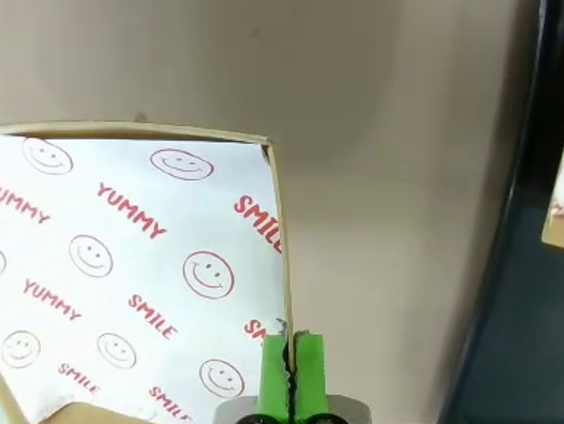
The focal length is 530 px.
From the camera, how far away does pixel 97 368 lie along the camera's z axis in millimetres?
193

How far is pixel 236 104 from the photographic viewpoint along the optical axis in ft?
1.006

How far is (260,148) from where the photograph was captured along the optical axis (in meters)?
0.132

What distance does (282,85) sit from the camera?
0.294 meters

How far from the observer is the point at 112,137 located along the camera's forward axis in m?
0.138

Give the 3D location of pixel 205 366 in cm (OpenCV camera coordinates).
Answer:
(-2.6, 5.3, 17.7)

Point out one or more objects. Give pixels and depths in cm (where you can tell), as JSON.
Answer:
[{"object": "smiley-printed liner", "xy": [106, 269], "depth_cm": 16.4}, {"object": "box wall", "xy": [286, 244]}]

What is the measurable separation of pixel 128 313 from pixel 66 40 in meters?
0.216

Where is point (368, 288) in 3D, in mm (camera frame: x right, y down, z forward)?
(58, 51, 350)

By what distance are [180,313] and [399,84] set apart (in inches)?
7.05

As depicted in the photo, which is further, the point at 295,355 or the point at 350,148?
the point at 350,148

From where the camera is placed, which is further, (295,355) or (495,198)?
(495,198)

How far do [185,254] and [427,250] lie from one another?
0.208 m

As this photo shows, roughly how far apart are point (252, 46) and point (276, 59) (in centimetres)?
1.5

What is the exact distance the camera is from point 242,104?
306mm

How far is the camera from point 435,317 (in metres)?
0.349

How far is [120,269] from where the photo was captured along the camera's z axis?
0.163 m

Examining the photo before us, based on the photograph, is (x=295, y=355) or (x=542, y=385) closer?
(x=295, y=355)
